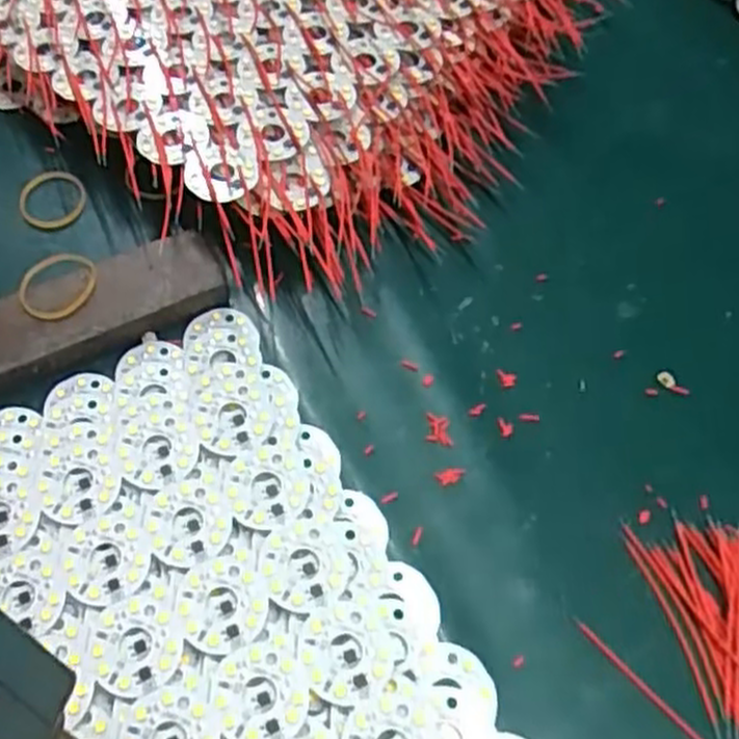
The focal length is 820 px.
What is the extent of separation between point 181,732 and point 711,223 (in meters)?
0.303

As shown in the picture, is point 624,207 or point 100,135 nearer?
point 100,135

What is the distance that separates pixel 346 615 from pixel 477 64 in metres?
0.258

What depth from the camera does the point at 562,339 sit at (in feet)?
1.152

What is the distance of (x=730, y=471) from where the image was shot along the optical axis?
13.00 inches

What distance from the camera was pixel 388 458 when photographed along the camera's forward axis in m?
0.321

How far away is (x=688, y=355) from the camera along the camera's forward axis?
353 millimetres

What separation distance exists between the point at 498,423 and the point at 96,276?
0.173 metres

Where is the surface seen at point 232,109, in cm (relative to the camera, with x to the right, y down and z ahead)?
(-6.1, -11.6, 35.3)

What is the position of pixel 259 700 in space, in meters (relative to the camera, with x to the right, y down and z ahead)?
(-0.036, 0.105, 0.270)

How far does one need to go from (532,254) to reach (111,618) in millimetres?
225

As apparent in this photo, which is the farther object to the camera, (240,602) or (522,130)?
(522,130)

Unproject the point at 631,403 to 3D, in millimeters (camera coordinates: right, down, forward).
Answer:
(101, 12, 341)

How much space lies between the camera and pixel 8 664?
6.88 inches

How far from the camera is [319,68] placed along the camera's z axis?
14.52 inches

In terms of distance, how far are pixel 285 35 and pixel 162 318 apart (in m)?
0.153

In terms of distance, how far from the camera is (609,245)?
372mm

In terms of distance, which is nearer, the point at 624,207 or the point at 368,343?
the point at 368,343

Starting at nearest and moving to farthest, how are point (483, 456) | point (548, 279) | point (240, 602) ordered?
point (240, 602) < point (483, 456) < point (548, 279)

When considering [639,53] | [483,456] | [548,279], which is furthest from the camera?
[639,53]

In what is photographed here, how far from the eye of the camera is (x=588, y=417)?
1.103ft

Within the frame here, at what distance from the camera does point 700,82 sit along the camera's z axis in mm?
434

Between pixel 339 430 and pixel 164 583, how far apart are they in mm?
87
